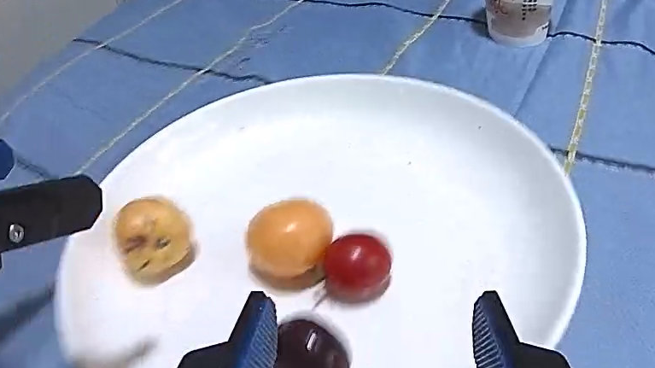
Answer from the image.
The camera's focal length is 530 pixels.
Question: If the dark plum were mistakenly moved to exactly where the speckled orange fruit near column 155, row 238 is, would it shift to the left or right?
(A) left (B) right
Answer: (A) left

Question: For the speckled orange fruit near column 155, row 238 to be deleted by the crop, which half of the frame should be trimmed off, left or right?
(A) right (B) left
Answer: (B) left

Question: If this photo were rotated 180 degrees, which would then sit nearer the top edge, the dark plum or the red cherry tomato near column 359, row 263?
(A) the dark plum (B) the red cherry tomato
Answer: (A) the dark plum

